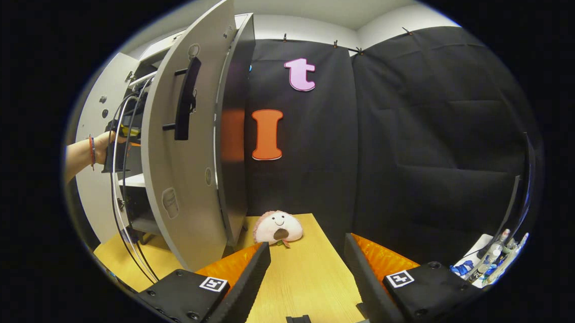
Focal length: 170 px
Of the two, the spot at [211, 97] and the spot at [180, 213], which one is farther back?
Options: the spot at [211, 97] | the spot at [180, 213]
the spot at [211, 97]

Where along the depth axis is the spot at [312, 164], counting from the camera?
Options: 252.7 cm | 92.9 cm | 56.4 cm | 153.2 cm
92.9 cm

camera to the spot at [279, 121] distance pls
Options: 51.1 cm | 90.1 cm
90.1 cm

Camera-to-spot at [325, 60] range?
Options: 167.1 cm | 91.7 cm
91.7 cm

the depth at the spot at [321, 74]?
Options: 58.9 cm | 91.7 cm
91.7 cm

